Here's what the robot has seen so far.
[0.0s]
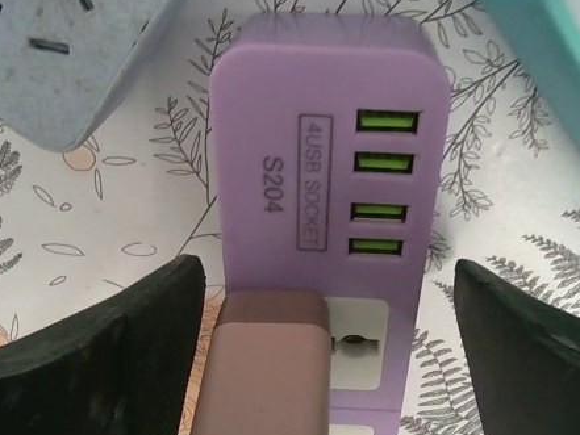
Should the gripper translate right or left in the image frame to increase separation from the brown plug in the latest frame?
right
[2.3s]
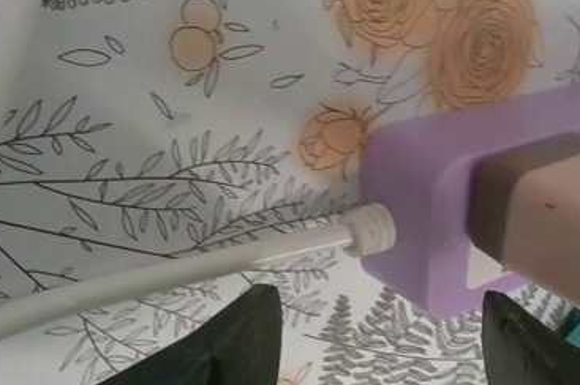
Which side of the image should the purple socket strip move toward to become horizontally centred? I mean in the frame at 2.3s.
left
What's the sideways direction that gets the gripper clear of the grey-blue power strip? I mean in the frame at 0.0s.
right
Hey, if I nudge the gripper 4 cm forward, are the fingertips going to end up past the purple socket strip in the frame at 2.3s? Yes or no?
yes
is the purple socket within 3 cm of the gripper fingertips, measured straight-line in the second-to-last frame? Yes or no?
no
